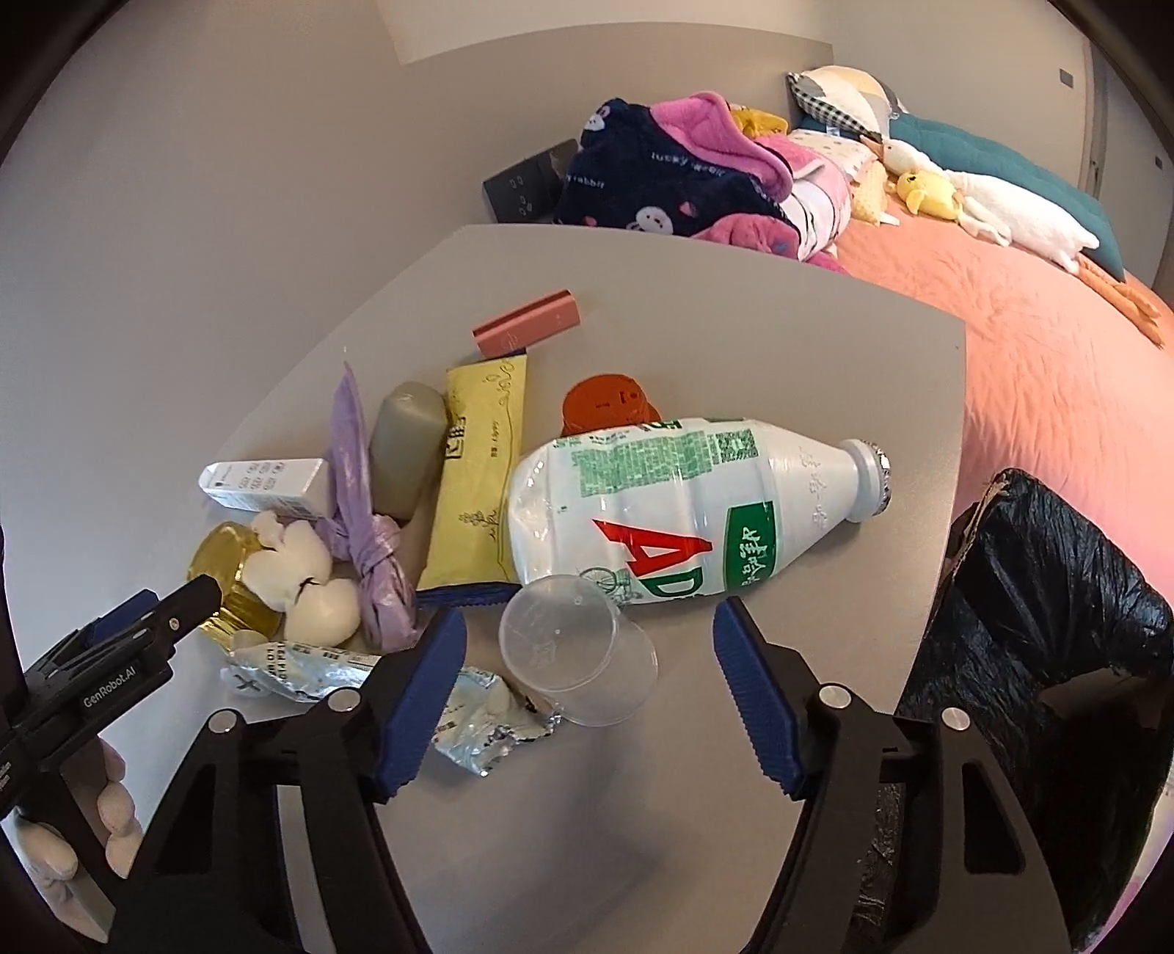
[request] For an arm entering from the left edge of the camera's view, which of the silver wrapper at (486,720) or the white drink bottle at (666,508) is first in line?
A. the white drink bottle
B. the silver wrapper
[reply] B
[request] If the image is revealed gradually from the bottom up, which of the yellow packet at (486,395) or the silver wrapper appears last?
A. the yellow packet
B. the silver wrapper
[reply] A
[request] If a flashlight at the white drink bottle at (666,508) were aimed straight at the yellow packet at (486,395), which way across the photo would its beam point, right or left?
A. left
B. right
[reply] A
